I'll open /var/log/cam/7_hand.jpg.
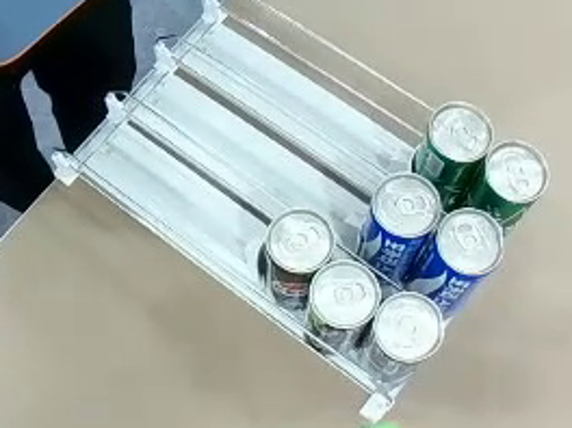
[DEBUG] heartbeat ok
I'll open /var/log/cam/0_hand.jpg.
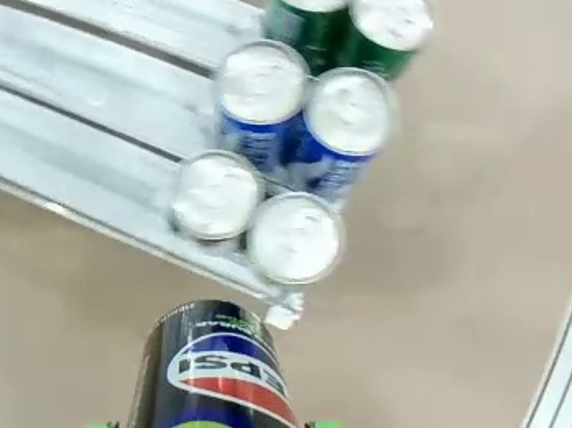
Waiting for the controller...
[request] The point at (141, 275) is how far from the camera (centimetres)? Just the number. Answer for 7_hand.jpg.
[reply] 69.7
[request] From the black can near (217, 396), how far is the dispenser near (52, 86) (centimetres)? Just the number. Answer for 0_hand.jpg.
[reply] 39.7
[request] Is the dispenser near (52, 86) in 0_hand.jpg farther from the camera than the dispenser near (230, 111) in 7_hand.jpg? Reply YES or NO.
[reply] NO
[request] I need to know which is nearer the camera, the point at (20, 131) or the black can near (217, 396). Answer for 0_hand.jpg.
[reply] black can near (217, 396)
